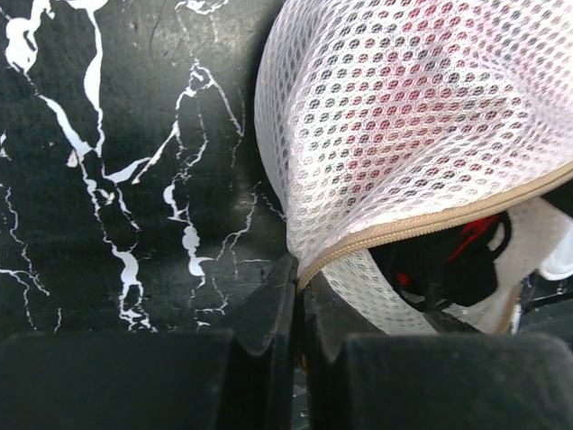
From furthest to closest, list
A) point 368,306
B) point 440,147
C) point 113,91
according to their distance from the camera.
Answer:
point 113,91
point 368,306
point 440,147

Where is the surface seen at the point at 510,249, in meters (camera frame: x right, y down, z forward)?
(0.107, 0.016, 0.180)

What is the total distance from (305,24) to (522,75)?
0.246 ft

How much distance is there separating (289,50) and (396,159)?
0.196 ft

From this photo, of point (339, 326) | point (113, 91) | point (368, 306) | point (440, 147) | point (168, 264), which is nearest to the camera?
point (339, 326)

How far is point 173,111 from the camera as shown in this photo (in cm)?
18.9

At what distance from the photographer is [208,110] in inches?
7.62

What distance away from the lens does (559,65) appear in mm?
123

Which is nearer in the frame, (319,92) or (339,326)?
(339,326)

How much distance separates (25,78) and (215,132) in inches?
3.22

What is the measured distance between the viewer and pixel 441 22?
4.59 inches

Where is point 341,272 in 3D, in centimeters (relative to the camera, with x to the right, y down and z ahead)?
(2.1, 2.2, 14.7)

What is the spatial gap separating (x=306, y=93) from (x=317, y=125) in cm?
1.1

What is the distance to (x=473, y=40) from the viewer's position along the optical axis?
0.118 m

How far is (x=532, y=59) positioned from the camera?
0.397 feet

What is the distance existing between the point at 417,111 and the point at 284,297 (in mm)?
71

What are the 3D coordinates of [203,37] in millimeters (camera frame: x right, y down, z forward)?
(-39, -83, 184)

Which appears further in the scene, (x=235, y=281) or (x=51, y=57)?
(x=235, y=281)

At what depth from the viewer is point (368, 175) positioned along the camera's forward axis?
12.5 centimetres

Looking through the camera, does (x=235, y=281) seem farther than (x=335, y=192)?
Yes

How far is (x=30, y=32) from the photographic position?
16.5 cm

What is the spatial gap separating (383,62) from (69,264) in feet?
0.557

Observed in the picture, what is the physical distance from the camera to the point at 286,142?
0.437ft
